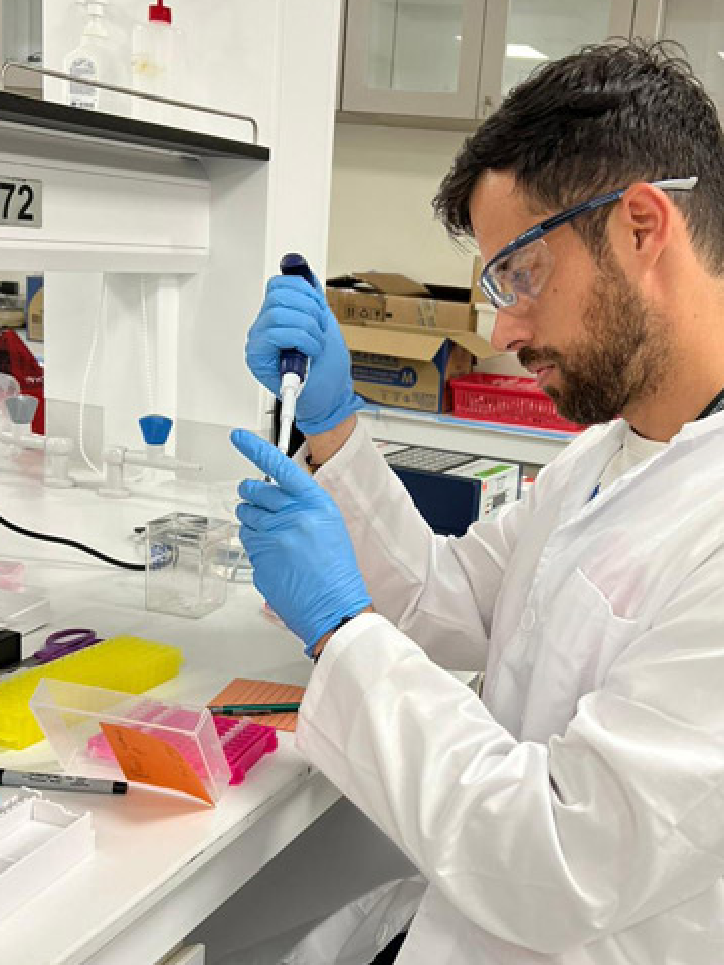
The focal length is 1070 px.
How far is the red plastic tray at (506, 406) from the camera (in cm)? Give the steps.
Endpoints: (450, 411), (580, 428)
Actual size ≈ 36.0 cm
Size in pixels = √((580 - 450)² + (428 - 411)²) = 131 px
Depth = focal length · actual size / size in pixels = 1070 · 36.0 / 131 = 294.0 cm
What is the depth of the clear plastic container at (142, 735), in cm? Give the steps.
Endpoints: (33, 713), (227, 761)
Actual size ≈ 16.5 cm
Size in pixels = √((227 - 33)² + (761 - 713)²) = 200 px
Depth = focal length · actual size / size in pixels = 1070 · 16.5 / 200 = 88.3 cm
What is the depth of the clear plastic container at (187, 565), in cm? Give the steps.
Endpoints: (188, 513), (188, 619)
Actual size ≈ 12.7 cm
Size in pixels = 619 - 513 = 106 px
Depth = focal length · actual size / size in pixels = 1070 · 12.7 / 106 = 128.2 cm
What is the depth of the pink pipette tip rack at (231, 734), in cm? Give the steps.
Endpoints: (94, 735), (258, 762)
Actual size ≈ 14.8 cm
Size in pixels = √((258 - 94)² + (762 - 735)²) = 166 px
Depth = focal length · actual size / size in pixels = 1070 · 14.8 / 166 = 95.4 cm
